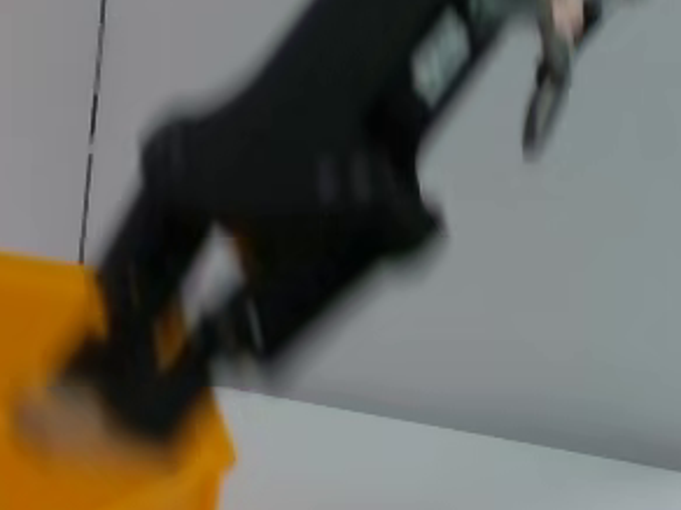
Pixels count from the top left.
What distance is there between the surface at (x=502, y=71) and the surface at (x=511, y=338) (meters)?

0.159

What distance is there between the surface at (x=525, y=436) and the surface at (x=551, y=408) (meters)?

0.023

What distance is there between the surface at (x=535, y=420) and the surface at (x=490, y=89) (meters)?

0.198

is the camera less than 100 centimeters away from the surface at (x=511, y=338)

Yep

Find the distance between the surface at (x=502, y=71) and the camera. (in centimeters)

82.3

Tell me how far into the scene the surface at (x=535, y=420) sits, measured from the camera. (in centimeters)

84.1

